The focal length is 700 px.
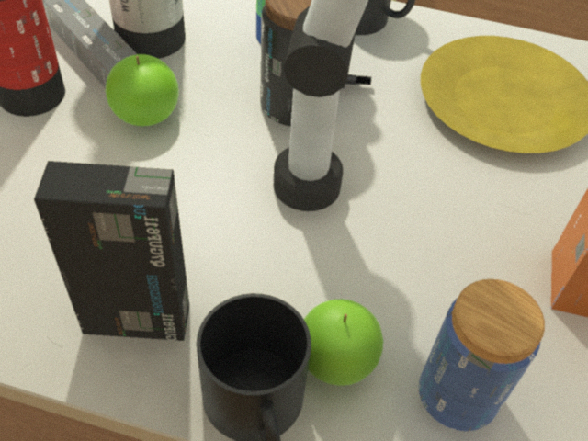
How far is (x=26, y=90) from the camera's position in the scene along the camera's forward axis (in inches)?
30.45

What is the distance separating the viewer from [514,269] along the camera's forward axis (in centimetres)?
70.2

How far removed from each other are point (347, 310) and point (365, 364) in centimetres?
4.5

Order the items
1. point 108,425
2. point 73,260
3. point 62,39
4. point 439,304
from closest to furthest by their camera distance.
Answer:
point 73,260
point 108,425
point 439,304
point 62,39

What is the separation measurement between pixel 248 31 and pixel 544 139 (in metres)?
0.396

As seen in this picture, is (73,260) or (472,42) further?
(472,42)

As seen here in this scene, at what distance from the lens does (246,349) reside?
0.625m

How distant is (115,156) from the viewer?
0.770 meters

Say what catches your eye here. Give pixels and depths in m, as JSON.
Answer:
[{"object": "box", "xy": [87, 36], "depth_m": 0.838}, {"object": "jar", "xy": [480, 354], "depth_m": 0.499}]

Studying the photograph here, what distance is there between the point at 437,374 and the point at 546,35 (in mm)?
588

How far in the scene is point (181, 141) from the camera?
78.9cm

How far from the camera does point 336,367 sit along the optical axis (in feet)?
1.870

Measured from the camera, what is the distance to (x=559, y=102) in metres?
0.855

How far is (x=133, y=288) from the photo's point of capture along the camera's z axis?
56.8cm

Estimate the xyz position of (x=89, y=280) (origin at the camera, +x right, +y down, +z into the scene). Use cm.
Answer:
(-16.3, 4.8, 56.3)

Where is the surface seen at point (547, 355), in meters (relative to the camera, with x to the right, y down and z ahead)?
(0.231, 0.123, 0.643)

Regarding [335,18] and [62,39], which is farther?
[62,39]

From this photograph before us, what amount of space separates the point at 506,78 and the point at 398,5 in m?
0.196
